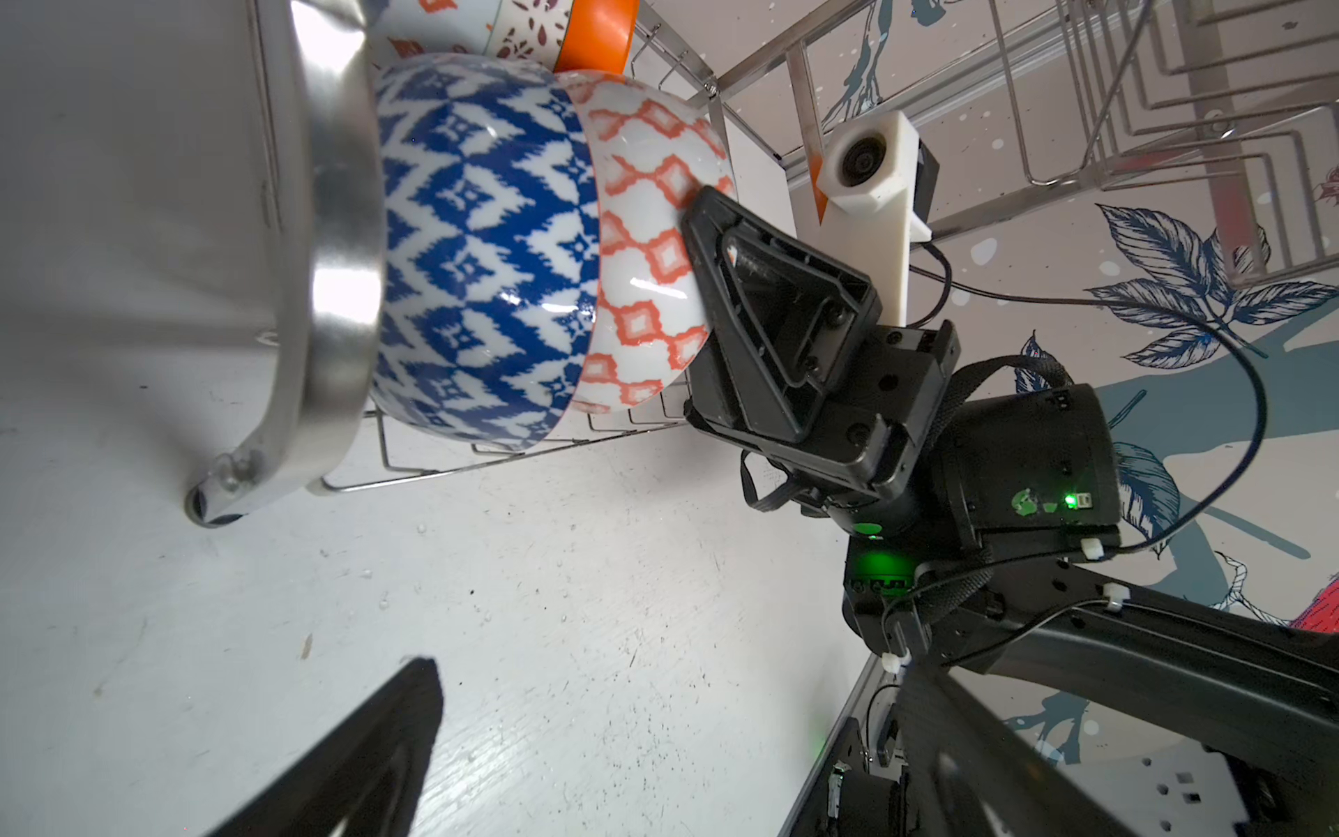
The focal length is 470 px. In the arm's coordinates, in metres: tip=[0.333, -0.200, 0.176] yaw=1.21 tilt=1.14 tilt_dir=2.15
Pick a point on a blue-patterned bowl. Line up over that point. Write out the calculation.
Blue-patterned bowl: pixel (485, 155)
Spot straight below the gripper: (338, 641)
Gap right in the picture: about -0.043 m, ignoring height (the point only appears right of the landing spot because of the viewpoint)
Gap up in the picture: about 0.103 m
Picture right, in the arm's axes = (cos(yaw), sin(yaw)) = (cos(1.21), sin(1.21)) = (0.353, 0.936)
Picture up, in the arm's axes = (-sin(yaw), cos(yaw)) = (-0.936, 0.353)
Move = gap right * picture right + gap up * picture up = -0.043 * (0.353, 0.936) + 0.103 * (-0.936, 0.353) = (-0.112, -0.004) m
Target = tip + move = (0.333, -0.200) + (-0.112, -0.004) = (0.221, -0.204) m
Distance to move = sqrt((-0.112)^2 + (-0.004)^2) = 0.112 m
Lined up to begin with (within 0.02 m)? 0.112 >= 0.02, so no
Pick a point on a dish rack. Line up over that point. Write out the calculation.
Dish rack: pixel (318, 59)
Spot straight below the gripper: (338, 641)
Gap right in the picture: about -0.076 m
Gap up in the picture: about 0.089 m
Picture right, in the arm's axes = (cos(yaw), sin(yaw)) = (cos(1.21), sin(1.21)) = (0.353, 0.936)
Picture up, in the arm's axes = (-sin(yaw), cos(yaw)) = (-0.936, 0.353)
Move = gap right * picture right + gap up * picture up = -0.076 * (0.353, 0.936) + 0.089 * (-0.936, 0.353) = (-0.110, -0.040) m
Target = tip + move = (0.333, -0.200) + (-0.110, -0.040) = (0.223, -0.240) m
Distance to move = sqrt((-0.110)^2 + (-0.040)^2) = 0.117 m
Lined up to begin with (within 0.02 m)? 0.117 >= 0.02, so no
